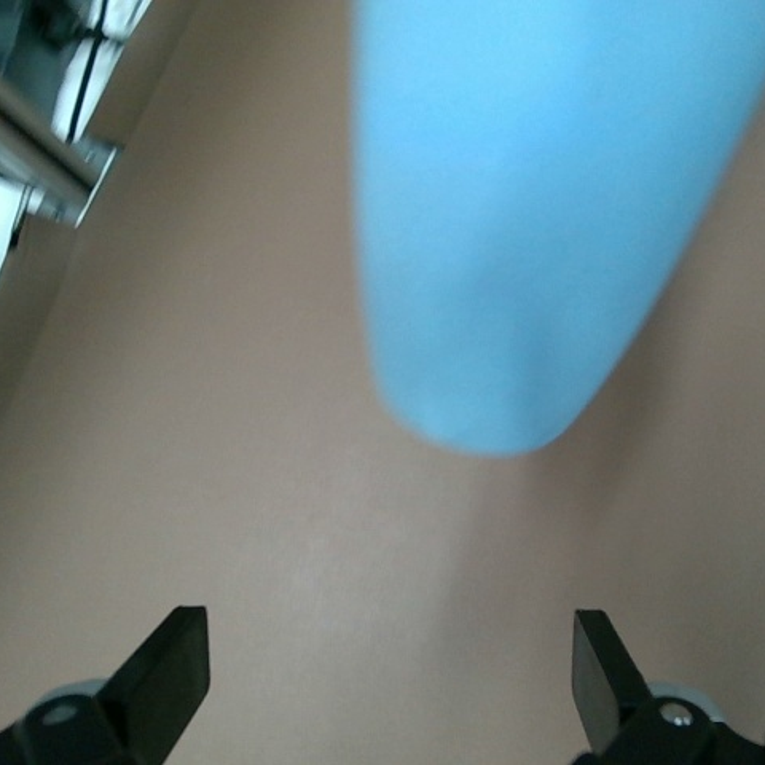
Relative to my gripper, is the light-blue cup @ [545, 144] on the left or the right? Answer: Looks like right.
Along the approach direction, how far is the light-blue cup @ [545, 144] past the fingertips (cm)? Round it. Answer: I'd say 1 cm.
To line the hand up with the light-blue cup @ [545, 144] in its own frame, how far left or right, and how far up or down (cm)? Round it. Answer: It's 4 cm right and 13 cm up in the gripper's frame.
